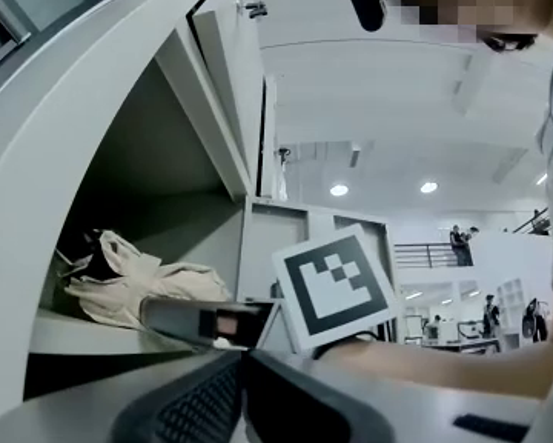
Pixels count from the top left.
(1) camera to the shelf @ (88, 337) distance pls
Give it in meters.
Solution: Around 0.11 m.
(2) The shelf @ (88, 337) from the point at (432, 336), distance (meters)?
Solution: Around 3.18 m.
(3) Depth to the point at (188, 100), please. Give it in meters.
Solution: Around 0.20 m.
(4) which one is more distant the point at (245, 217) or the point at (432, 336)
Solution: The point at (432, 336).
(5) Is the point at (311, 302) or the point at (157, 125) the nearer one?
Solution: The point at (311, 302).
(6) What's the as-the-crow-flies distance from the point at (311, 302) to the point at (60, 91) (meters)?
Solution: Around 0.16 m.
